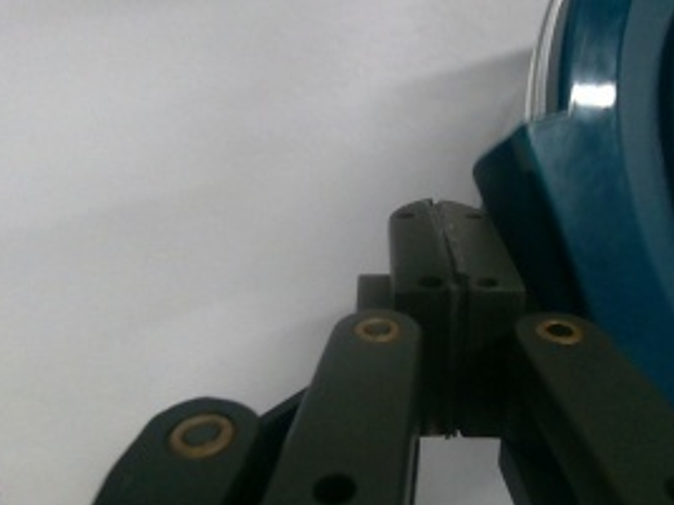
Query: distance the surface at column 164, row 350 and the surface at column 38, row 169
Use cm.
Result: Measured point to point, the surface at column 164, row 350 and the surface at column 38, row 169 are 5.2 cm apart.
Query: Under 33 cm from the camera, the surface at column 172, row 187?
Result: yes
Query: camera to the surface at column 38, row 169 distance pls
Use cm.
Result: From the viewpoint of this photo, the surface at column 38, row 169 is 13.6 cm away.
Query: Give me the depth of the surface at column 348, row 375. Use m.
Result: The surface at column 348, row 375 is at a depth of 0.068 m.
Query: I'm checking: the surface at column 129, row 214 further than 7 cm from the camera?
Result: yes
